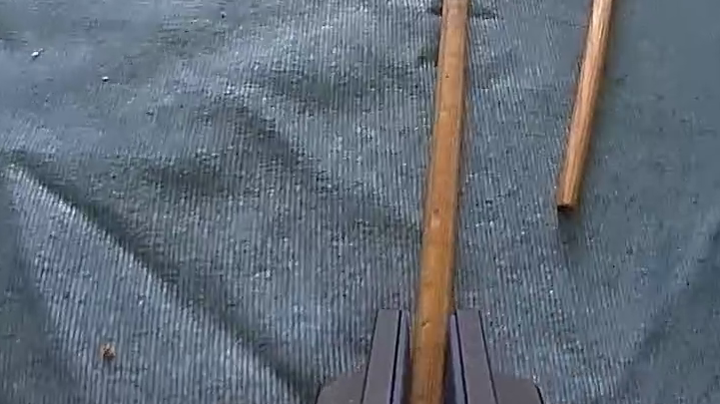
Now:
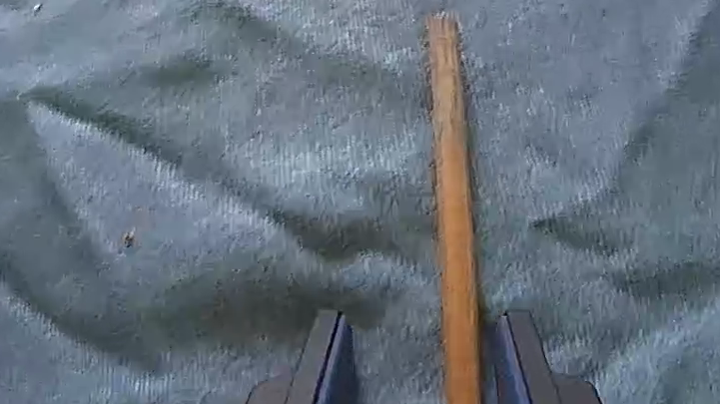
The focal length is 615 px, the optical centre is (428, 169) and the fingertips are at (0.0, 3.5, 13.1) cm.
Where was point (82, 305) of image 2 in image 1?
out of view
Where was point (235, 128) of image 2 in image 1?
[240, 256]
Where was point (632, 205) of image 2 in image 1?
[640, 403]
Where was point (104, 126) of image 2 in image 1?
[91, 216]
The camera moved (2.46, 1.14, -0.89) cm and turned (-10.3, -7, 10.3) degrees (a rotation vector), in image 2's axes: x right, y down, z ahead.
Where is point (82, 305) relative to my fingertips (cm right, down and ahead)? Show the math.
Match in image 1: out of view, so can't triangulate
Depth ≈ 12.9 cm
Right of the camera ≈ -8.4 cm
Down from the camera ≈ 3.3 cm
Offset = (right, down, depth) − fingertips = (-8.4, 3.3, 12.9) − (0.0, 3.5, 13.1) = (-8.4, -0.2, -0.2) cm
Between the fingers? no
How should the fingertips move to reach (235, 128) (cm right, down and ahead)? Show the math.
Match in image 1: (240, 256)
Lens distortion: small
Corrected for the turn = (240, 256) rotated by (10.3, 7, -10.3) degrees = (329, 169)
Disparity in x = 329 − 235 = 94 px
Pixels from centre = 329 − 428 = -99 px
Depth = (focal length × move right − pixels from centre × move ahead) ÷ disparity = (615 × 2.46 − (-99) × (-0.89)) ÷ 94 = (1512.9 − 88.11) ÷ 94 = 1424.79 ÷ 94 = 15.2 cm
Right of the camera ≈ -4.9 cm
Down from the camera ≈ -1.1 cm
Offset = (right, down, depth) − fingertips = (-4.9, -1.1, 15.2) − (0.0, 3.5, 13.1) = (-4.9, -4.6, 2.1) cm
Between the fingers? no
